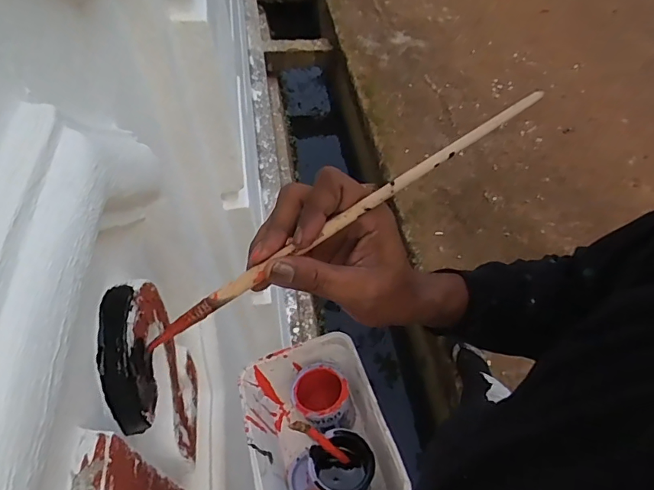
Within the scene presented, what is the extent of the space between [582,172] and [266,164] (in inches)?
51.66

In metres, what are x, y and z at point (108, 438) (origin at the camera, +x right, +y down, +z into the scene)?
(-0.114, 0.101, 0.241)

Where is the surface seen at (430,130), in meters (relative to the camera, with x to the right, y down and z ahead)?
(0.455, -0.502, 2.031)

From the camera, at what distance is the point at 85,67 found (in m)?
0.34

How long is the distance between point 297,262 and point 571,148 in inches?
77.41

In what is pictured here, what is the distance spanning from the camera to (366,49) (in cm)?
238.4

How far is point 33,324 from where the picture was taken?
0.18m

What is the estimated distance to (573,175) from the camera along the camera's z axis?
1833 mm

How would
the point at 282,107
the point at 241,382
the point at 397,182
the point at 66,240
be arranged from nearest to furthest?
the point at 66,240, the point at 397,182, the point at 241,382, the point at 282,107

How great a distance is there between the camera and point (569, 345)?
0.43 metres

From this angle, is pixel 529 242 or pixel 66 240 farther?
pixel 529 242

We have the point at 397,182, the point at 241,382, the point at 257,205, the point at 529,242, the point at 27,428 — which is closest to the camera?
the point at 27,428

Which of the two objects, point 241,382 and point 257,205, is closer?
point 241,382

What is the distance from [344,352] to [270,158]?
1.73m

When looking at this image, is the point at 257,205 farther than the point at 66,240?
Yes

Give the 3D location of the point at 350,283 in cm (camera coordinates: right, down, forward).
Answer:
(1.5, 2.5, 29.8)

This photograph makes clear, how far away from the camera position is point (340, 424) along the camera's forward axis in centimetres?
44.3

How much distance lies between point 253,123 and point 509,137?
3.663 ft

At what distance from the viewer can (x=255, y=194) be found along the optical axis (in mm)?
1923

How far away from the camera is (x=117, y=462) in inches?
9.51

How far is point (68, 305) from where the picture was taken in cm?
19.7

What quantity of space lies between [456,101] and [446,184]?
1.632ft

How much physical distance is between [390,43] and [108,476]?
2.48 meters
